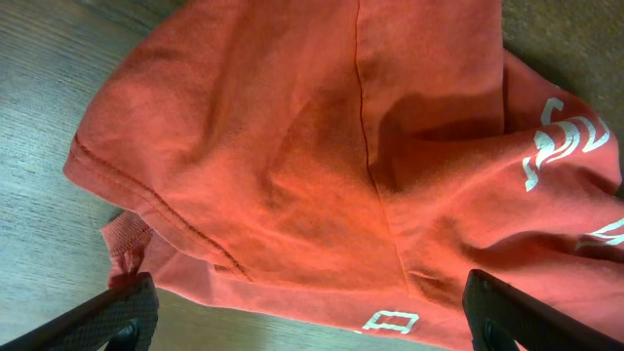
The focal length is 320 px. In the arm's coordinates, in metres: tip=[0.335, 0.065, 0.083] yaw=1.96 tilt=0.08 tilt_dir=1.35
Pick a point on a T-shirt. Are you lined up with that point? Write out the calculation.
T-shirt: pixel (341, 157)
Going straight down, the gripper lands at: (302, 177)
Offset right in the image ≈ 0.020 m
Offset up in the image ≈ 0.009 m
Image right, in the arm's axes = (cos(yaw), sin(yaw)) = (cos(1.96), sin(1.96)) = (-0.379, 0.925)
Image up, in the arm's axes = (-sin(yaw), cos(yaw)) = (-0.925, -0.379)
Move = offset right * image right + offset up * image up = 0.020 * (-0.379, 0.925) + 0.009 * (-0.925, -0.379) = (-0.016, 0.015) m
New position = tip + move = (0.335, 0.065) + (-0.016, 0.015) = (0.319, 0.080) m
Length of the move = sqrt((-0.016)^2 + 0.015^2) = 0.022 m
Lined up (within 0.02 m)? 0.022 >= 0.02, so no
